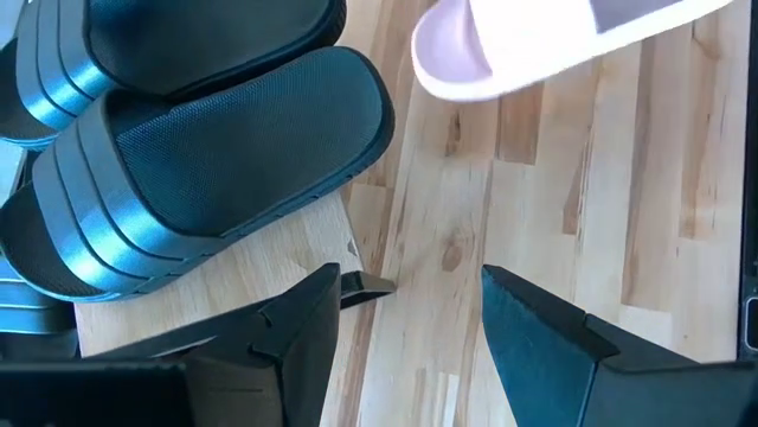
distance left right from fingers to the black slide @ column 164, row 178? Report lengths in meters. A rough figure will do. Left: 0.13 meters
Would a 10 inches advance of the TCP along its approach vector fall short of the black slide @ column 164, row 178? Nope
